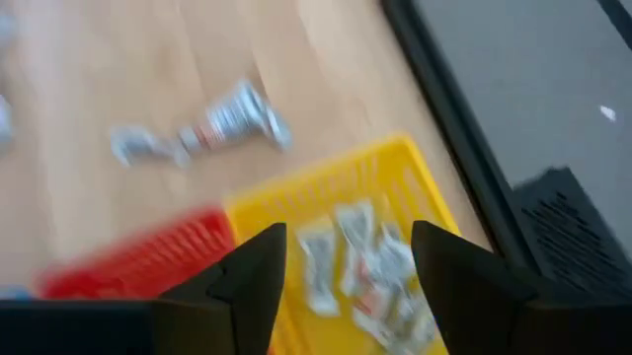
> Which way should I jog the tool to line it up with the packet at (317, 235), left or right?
Looks like left.
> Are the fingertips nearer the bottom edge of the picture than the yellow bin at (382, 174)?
Yes.
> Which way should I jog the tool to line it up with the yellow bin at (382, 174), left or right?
Looks like right.
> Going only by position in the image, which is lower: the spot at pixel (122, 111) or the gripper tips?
The gripper tips are lower in the image.
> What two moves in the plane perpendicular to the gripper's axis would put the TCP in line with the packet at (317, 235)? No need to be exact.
Shift 1 cm left and 5 cm down.
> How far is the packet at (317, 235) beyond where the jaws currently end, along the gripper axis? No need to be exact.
Roughly 9 cm.
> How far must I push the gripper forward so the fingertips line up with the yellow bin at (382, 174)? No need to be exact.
10 cm forward.
